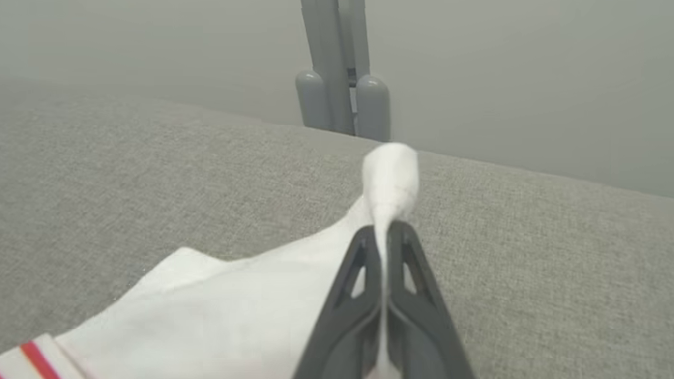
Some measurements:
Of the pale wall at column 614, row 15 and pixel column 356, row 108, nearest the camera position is the pale wall at column 614, row 15.
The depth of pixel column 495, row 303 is 15.6 cm.
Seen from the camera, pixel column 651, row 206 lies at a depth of 19.0 cm.
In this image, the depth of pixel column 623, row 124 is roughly 42.0 cm.
